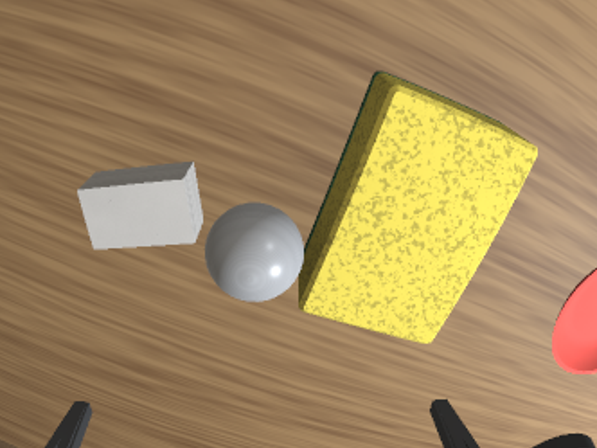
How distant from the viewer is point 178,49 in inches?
7.48

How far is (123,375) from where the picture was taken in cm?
27.5

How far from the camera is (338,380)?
27.6cm

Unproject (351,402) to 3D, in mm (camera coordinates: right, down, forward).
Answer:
(35, 113, 285)

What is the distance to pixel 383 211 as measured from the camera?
7.17 inches

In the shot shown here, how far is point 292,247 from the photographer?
0.643 ft

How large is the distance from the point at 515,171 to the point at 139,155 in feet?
0.542

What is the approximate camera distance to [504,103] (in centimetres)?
20.1

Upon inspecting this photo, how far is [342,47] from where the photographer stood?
0.627ft

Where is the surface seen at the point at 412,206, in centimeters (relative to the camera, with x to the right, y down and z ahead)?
(4.5, -0.7, 18.1)

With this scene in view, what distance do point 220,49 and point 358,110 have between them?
0.066 metres

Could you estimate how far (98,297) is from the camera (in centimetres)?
24.8

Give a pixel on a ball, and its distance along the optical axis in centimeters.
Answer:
(254, 252), 18.8 centimeters

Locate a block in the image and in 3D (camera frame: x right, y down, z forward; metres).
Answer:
(142,206), at (-0.067, -0.008, 0.198)

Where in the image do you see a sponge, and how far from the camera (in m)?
[410,211], 0.182 m

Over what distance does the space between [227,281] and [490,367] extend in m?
0.184
